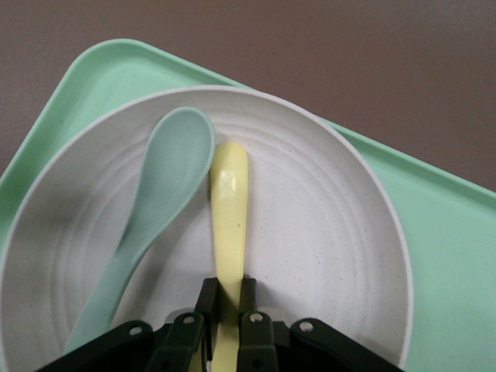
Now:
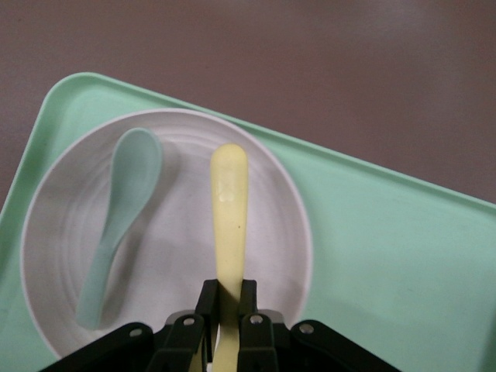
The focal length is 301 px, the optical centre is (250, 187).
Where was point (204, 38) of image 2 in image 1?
[272, 21]
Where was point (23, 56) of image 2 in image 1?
[53, 19]
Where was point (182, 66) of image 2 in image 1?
[242, 49]
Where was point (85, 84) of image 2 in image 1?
[122, 56]
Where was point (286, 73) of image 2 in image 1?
[368, 70]
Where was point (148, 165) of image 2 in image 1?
[193, 158]
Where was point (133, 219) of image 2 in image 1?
[164, 228]
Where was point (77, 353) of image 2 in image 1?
on the gripper
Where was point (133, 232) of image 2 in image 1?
[158, 246]
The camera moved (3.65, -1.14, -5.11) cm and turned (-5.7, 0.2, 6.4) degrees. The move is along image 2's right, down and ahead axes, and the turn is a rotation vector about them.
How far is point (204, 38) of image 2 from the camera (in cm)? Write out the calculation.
Same point in image 1: (272, 21)
Lens distortion: small
Without the rotation = (272, 21) rotated by (5.7, -0.2, -6.4) degrees = (251, -22)
Shift in y = -22 − 38 = -60 px
Pixels from centre = -22 − 187 = -209 px
Depth = (focal length × move down − pixels from centre × move ahead) ÷ shift = (301 × (-1.14) − (-209) × (-5.11)) ÷ (-60) = (-343.14 − 1067.99) ÷ (-60) = -1411.13 ÷ (-60) = 23.5 cm
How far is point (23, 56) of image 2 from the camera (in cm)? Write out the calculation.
Same point in image 1: (53, 19)
Lens distortion: small
Without the rotation = (53, 19) rotated by (5.7, -0.2, -6.4) degrees = (19, 2)
Shift in y = 2 − 56 = -54 px
Pixels from centre = 2 − 187 = -185 px
Depth = (focal length × move down − pixels from centre × move ahead) ÷ shift = (301 × (-1.14) − (-185) × (-5.11)) ÷ (-54) = (-343.14 − 945.35) ÷ (-54) = -1288.49 ÷ (-54) = 23.9 cm
